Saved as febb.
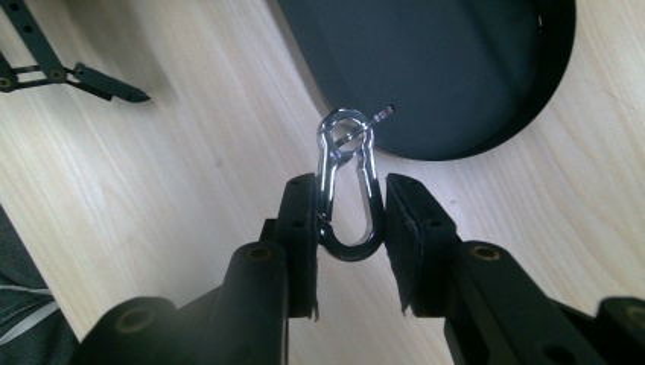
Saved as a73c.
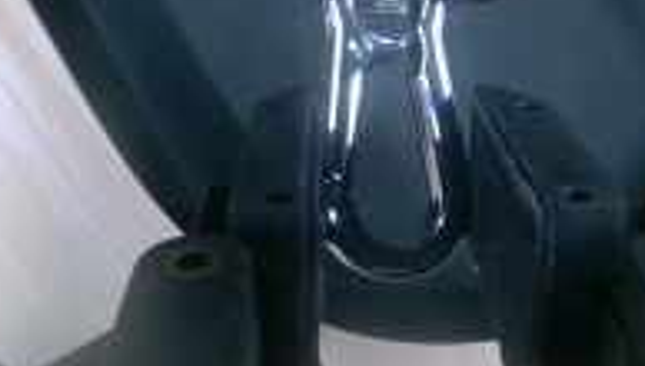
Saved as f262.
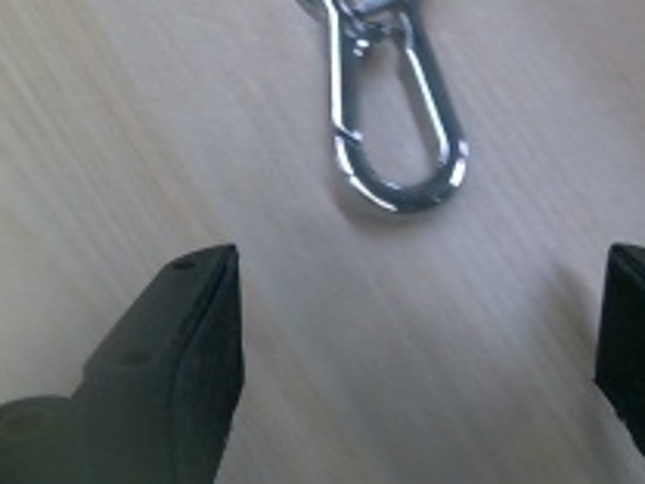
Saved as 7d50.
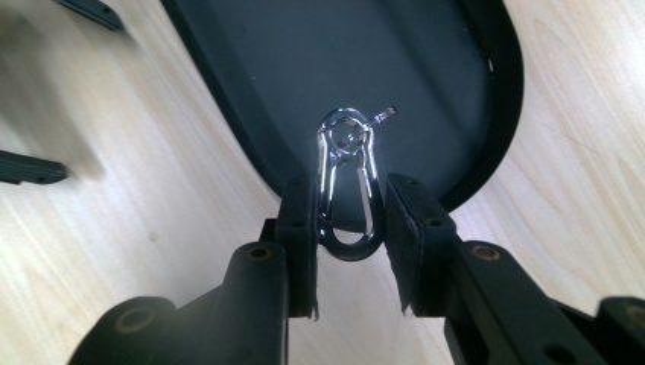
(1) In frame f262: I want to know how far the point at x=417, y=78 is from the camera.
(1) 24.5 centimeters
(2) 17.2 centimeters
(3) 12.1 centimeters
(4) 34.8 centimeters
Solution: (3) 12.1 centimeters
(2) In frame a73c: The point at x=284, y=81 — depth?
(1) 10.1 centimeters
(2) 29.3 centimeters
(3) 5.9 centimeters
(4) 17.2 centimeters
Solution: (4) 17.2 centimeters
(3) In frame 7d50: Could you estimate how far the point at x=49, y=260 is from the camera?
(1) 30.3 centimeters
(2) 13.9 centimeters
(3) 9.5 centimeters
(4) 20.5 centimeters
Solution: (4) 20.5 centimeters
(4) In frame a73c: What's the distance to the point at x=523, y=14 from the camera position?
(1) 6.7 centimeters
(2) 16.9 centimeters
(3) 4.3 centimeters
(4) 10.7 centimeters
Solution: (2) 16.9 centimeters
